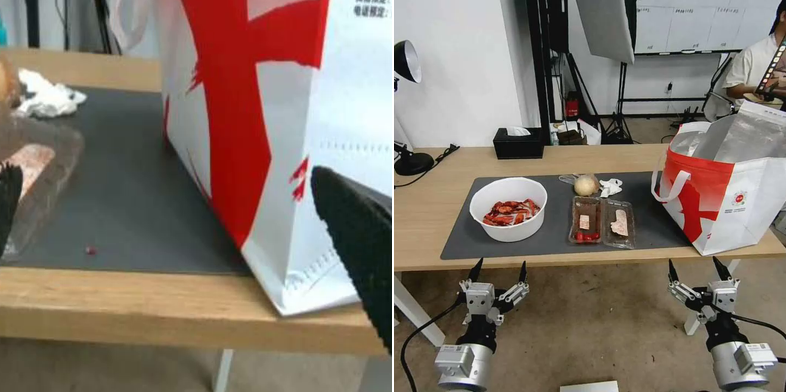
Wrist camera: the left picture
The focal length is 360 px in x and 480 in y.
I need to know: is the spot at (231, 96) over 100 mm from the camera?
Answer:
Yes
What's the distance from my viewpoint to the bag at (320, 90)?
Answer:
219 mm
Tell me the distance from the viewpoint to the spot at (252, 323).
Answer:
269 mm
